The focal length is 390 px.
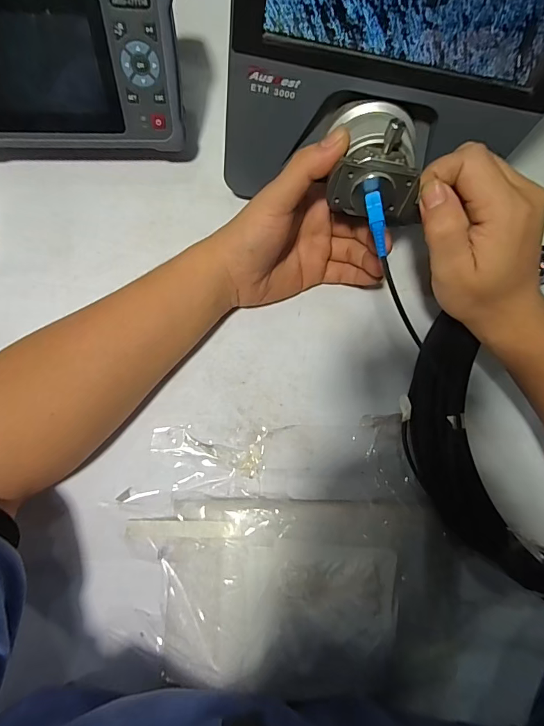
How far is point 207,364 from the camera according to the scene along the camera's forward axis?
0.328 meters

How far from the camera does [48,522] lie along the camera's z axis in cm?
30.4

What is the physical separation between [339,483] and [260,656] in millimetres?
140

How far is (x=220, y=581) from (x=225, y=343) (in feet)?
0.611

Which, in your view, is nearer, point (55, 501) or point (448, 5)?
point (448, 5)

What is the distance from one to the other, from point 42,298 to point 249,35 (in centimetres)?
24.2

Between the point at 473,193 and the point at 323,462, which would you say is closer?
the point at 473,193

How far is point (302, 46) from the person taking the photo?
223 mm

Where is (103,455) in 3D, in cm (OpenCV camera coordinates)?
(-13.6, 7.5, 31.3)

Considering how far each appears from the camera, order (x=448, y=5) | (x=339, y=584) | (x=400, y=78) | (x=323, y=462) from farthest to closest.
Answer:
(x=323, y=462) > (x=339, y=584) > (x=400, y=78) > (x=448, y=5)

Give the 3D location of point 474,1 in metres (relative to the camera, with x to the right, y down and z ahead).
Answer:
(0.102, -0.182, 0.195)

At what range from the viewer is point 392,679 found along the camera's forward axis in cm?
30.8

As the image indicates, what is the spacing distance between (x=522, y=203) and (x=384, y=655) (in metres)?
0.335

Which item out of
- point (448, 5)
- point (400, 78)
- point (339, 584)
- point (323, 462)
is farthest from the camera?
point (323, 462)

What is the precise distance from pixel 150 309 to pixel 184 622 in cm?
23.8

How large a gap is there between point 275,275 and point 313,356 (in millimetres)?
80

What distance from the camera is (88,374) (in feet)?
0.827

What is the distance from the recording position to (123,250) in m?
0.327

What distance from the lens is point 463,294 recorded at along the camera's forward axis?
0.255 m

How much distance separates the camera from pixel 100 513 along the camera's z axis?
310mm

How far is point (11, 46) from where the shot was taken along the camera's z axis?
25.2 centimetres

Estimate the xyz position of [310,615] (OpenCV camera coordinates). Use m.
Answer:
(0.028, 0.186, 0.287)

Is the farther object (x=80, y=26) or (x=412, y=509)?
(x=412, y=509)
